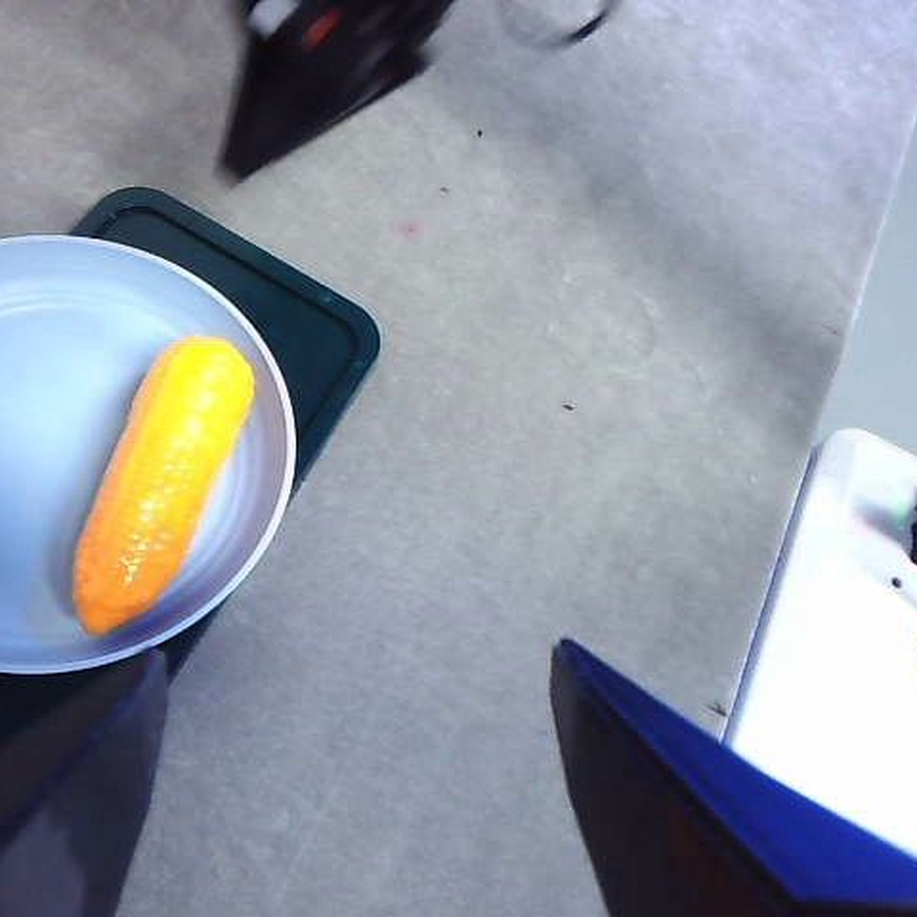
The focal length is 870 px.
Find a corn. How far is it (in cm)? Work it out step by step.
Position in the image: (161, 478)
Edges: (89, 632), (222, 338)
Size in pixels = sqrt((222 - 89)^2 + (632 - 338)^2) = 323 px
True size ≈ 13.9 cm
Distance from the camera = focal length * true size / size in pixels = 870 * 13.9 / 323 = 37.4 cm
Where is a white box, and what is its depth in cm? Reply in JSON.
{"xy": [864, 633], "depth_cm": 43.5}
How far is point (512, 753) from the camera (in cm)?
38.0
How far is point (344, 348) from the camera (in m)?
0.449
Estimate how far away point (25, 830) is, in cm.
8.1
